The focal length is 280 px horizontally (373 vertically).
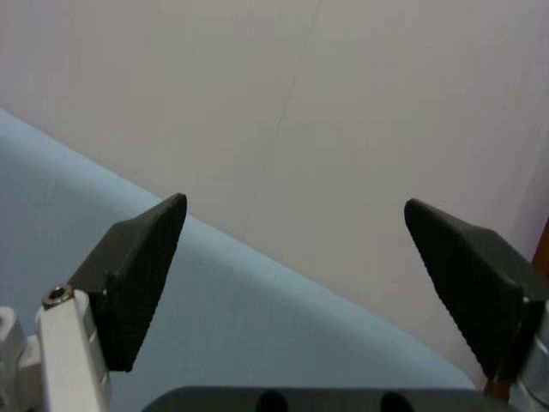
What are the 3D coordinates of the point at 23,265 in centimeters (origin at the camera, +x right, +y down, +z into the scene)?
(-45.3, 7.8, 50.4)

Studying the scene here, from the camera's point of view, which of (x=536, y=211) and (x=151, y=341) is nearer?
(x=151, y=341)

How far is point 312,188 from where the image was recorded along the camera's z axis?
66.1 centimetres

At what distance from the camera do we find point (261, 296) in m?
0.56

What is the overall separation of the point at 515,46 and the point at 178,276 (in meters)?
0.89

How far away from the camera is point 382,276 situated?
27.78 inches

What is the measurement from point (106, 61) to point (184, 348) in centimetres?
47.0

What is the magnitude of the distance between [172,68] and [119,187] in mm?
217

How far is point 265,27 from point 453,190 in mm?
553

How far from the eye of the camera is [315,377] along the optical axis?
1.953 feet

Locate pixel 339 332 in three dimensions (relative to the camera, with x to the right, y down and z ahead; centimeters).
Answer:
(14.8, 20.4, 60.9)

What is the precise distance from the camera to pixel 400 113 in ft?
2.17

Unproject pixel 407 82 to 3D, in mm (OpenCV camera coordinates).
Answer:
(323, -224, 655)

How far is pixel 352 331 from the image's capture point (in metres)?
0.62

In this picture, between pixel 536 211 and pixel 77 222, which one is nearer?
pixel 77 222

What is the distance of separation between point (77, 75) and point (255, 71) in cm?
36.8

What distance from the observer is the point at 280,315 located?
0.57 metres

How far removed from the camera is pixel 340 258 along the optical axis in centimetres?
68.6

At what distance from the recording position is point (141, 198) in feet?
1.81

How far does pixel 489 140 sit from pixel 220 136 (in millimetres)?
676
